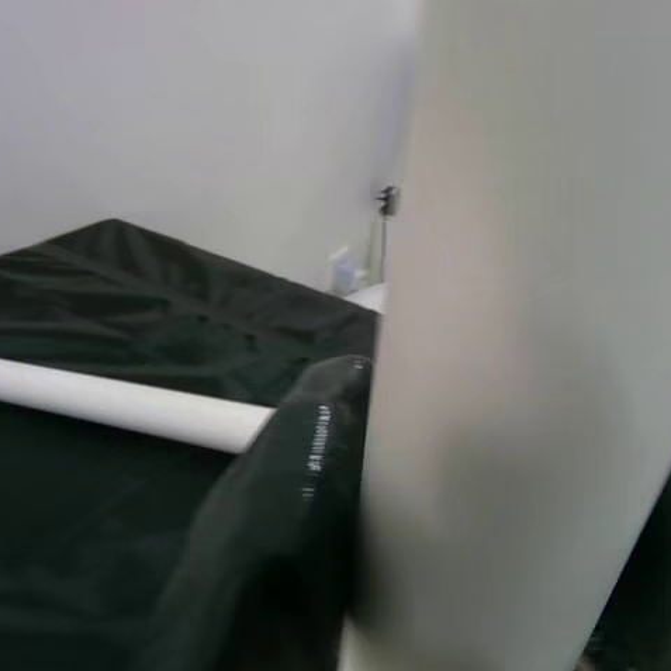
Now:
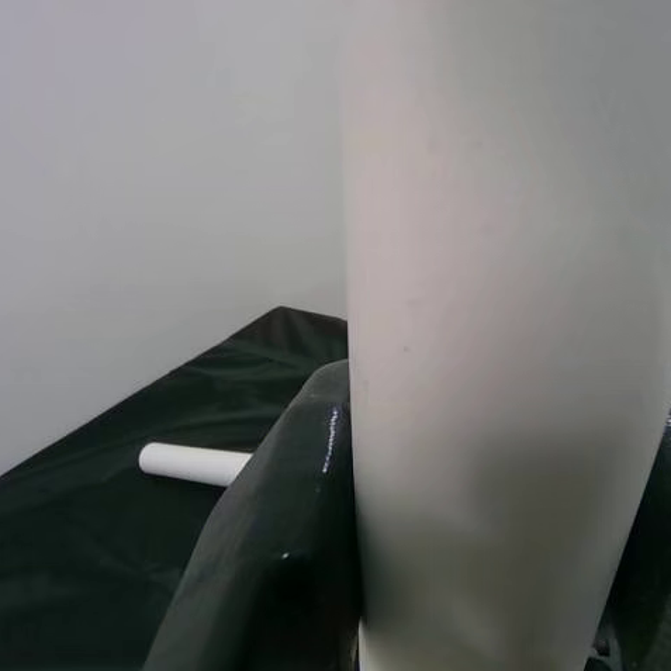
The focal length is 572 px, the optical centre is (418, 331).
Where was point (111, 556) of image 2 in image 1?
out of view
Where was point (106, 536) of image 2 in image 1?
out of view
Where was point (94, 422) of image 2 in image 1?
out of view
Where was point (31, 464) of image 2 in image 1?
out of view
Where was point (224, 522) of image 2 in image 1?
on the gripper
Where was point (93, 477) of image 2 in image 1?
out of view
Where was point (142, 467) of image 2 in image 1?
out of view
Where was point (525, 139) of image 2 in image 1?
out of view
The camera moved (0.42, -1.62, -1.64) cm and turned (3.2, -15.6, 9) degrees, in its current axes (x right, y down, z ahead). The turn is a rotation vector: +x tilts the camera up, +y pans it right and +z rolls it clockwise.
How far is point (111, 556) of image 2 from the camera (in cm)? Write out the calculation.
Match in image 1: out of view, so can't triangulate
Depth by eye ≈ 38.1 cm
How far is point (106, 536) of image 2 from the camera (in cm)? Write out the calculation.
Match in image 1: out of view, so can't triangulate
Depth by eye ≈ 39.8 cm
